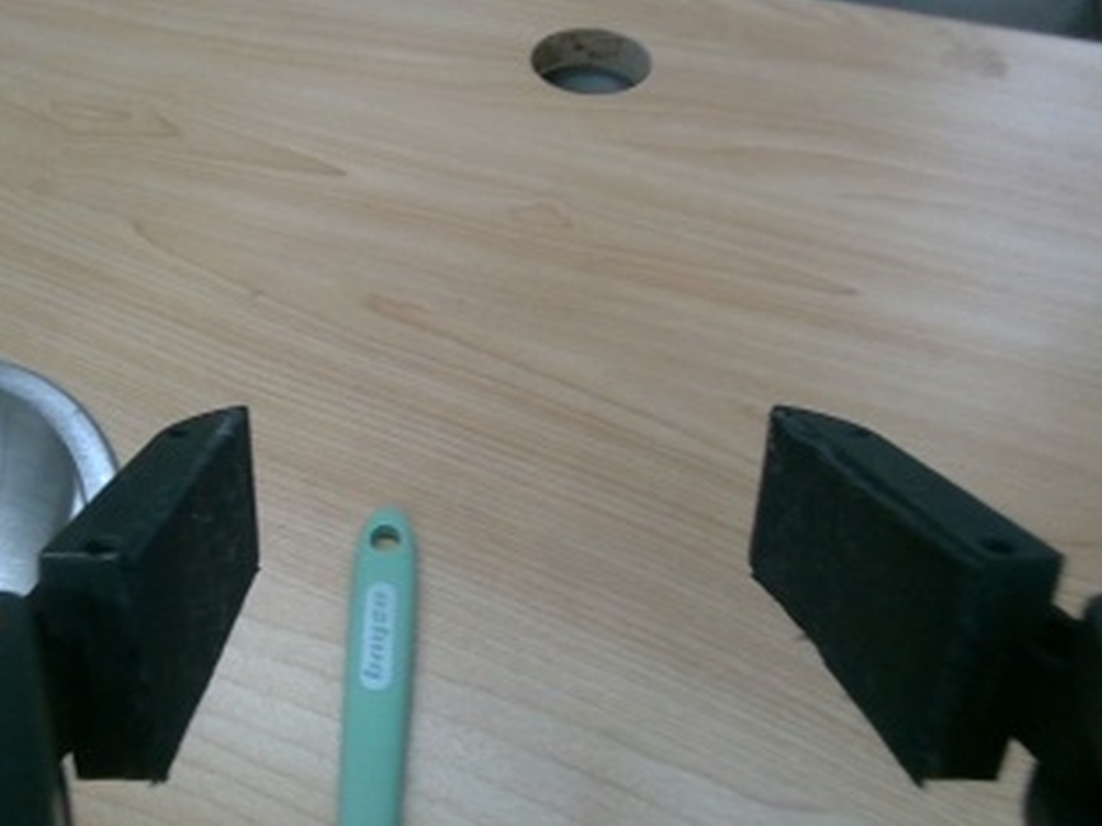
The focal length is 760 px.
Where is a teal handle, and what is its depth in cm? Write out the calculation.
Position in the image: (386, 572)
Edges: (349, 665), (412, 668)
Size in pixels = √((412 - 349)² + (668 - 665)²) = 63 px
Physical size ≈ 1.4 cm
Distance = focal length × physical size / size in pixels = 760 × 1.4 / 63 = 16.9 cm
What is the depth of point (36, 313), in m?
0.241
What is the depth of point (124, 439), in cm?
21.2
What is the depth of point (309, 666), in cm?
17.4
